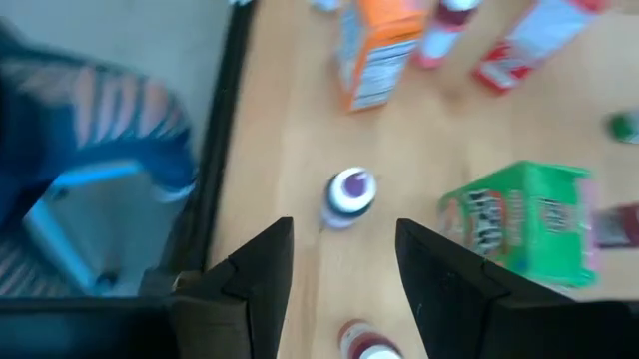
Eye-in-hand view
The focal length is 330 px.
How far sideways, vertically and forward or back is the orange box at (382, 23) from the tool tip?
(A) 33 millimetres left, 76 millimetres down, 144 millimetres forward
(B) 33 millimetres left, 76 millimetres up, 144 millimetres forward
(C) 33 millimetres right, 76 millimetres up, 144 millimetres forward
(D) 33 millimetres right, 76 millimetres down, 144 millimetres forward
C
